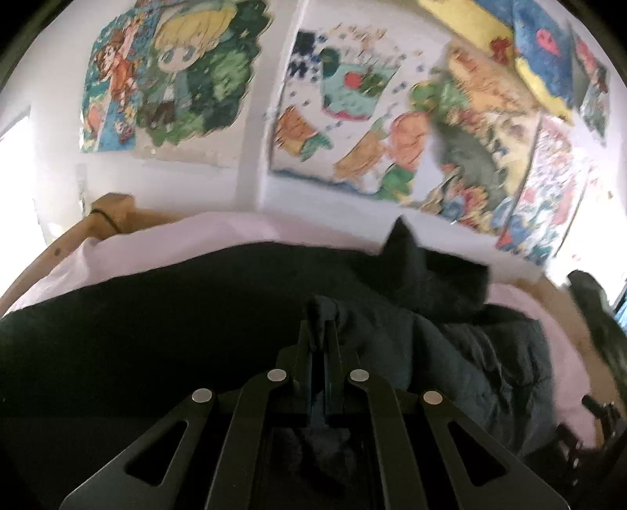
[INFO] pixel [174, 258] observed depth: 9.7in.
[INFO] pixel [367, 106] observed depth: 13.5in.
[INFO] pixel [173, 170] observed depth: 15.9in.
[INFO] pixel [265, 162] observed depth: 15.8in.
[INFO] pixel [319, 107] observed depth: 13.7in.
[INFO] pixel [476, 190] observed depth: 16.2in.
